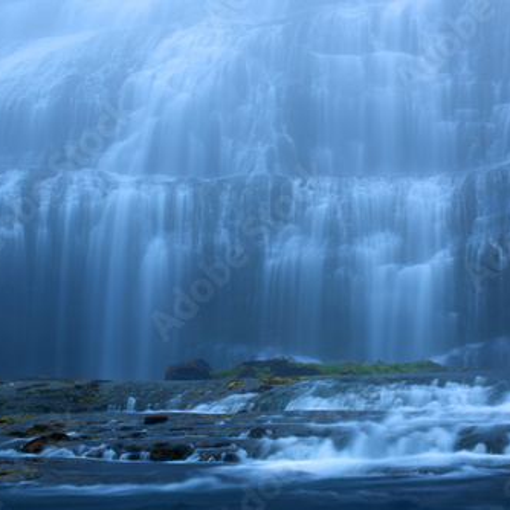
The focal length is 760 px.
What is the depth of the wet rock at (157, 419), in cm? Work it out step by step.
Edge pixels: (143, 420), (168, 417)
Physical size ≈ 40.2 cm
Size in the image = √((168 − 143)² + (420 − 417)²) = 25 px
Depth = focal length × physical size / size in the image = 760 × 40.2 / 25 = 1222.1 cm
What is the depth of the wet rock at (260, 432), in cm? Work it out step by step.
Edge pixels: (248, 433), (272, 431)
Physical size ≈ 33.1 cm
Size in the image = √((272 − 248)² + (433 − 431)²) = 24 px
Depth = focal length × physical size / size in the image = 760 × 33.1 / 24 = 1048.2 cm
